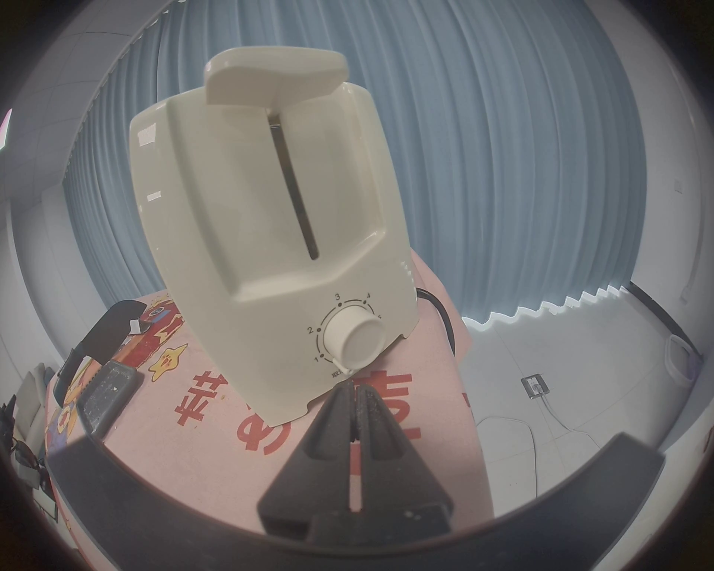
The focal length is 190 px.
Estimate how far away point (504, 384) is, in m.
0.712
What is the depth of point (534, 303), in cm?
94.4
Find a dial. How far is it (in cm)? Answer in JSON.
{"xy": [352, 338], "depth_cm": 8.1}
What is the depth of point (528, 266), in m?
0.853
